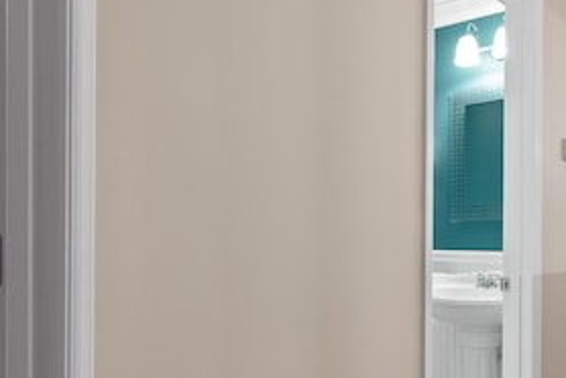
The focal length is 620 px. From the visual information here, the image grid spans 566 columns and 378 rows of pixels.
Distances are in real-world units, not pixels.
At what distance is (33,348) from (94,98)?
0.39 meters

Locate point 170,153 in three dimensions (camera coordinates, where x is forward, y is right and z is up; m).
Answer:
(1.16, -0.20, 0.06)

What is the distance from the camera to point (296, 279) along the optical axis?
4.61 ft

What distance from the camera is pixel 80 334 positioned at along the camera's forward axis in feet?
3.18

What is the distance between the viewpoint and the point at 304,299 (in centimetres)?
142

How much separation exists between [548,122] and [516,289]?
28.3 inches

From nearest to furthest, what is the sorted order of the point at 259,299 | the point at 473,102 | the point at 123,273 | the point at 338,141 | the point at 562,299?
1. the point at 123,273
2. the point at 259,299
3. the point at 338,141
4. the point at 562,299
5. the point at 473,102

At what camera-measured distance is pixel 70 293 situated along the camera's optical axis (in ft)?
3.18

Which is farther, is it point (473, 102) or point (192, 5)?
point (473, 102)

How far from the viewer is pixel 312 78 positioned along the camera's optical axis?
1487 mm

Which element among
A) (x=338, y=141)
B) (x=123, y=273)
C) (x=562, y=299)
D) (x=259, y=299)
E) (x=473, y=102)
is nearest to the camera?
(x=123, y=273)

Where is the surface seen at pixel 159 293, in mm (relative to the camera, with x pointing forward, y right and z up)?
(1125, -213, -188)

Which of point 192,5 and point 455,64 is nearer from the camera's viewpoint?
point 192,5

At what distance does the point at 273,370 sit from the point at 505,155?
1.56 m

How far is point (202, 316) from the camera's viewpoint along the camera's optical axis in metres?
1.19

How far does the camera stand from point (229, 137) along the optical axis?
127 centimetres

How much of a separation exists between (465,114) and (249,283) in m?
2.58

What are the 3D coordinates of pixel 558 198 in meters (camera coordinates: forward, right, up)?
(2.59, 1.20, -0.04)

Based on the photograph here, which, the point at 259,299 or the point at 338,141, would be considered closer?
the point at 259,299

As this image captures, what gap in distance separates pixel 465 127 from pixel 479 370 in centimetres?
141

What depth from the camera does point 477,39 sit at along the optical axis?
3.51 metres

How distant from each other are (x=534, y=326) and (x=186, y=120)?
1767 millimetres

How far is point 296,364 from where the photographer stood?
1.39 metres
